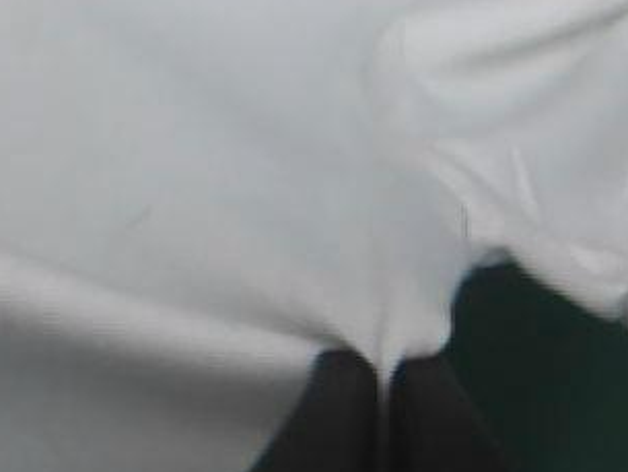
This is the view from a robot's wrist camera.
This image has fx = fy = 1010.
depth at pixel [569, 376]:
30 cm
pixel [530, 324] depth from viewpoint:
31 cm
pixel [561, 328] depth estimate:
30 cm
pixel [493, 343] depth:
31 cm
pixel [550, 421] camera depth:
30 cm
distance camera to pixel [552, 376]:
30 cm
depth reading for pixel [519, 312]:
31 cm
